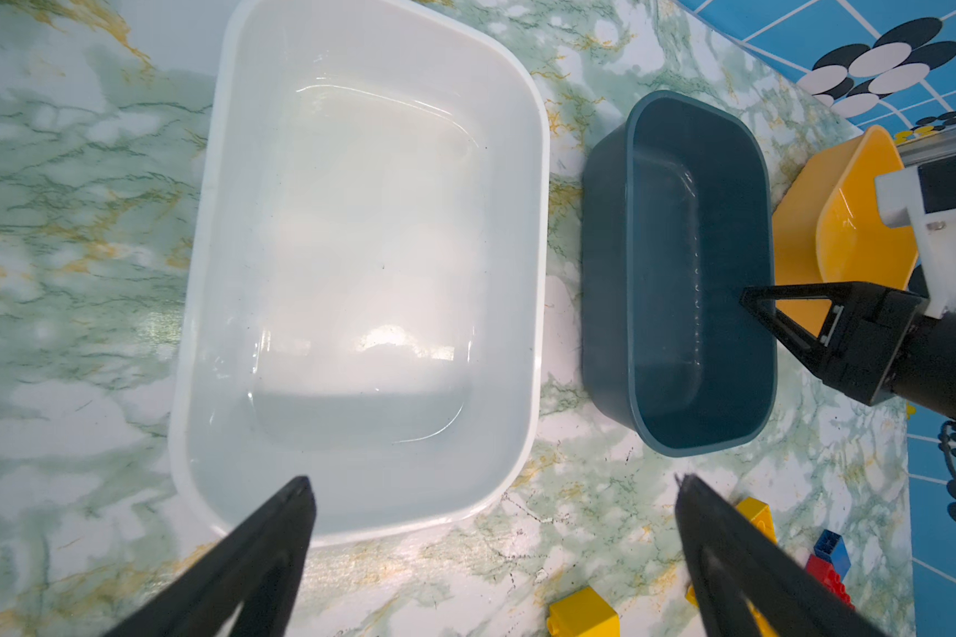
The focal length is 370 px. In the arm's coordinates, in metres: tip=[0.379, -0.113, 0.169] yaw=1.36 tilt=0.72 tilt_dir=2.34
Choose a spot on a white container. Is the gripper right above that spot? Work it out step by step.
White container: at (358, 369)
Spot straight below the gripper: (380, 398)
Offset right in the picture ~ -0.014 m
Offset up in the picture ~ 0.017 m
Picture right, in the arm's axes = (cos(yaw), sin(yaw)) = (cos(1.36), sin(1.36)) = (0.209, 0.978)
Picture up, in the arm's axes = (-sin(yaw), cos(yaw)) = (-0.978, 0.209)
Move = offset right * picture right + offset up * picture up = -0.014 * (0.209, 0.978) + 0.017 * (-0.978, 0.209) = (-0.020, -0.010) m
New position = tip + move = (0.379, -0.113) + (-0.020, -0.010) = (0.359, -0.123) m
Length of the move = sqrt((-0.020)**2 + (-0.010)**2) = 0.022 m
Lined up (within 0.02 m)? 0.022 >= 0.02, so no
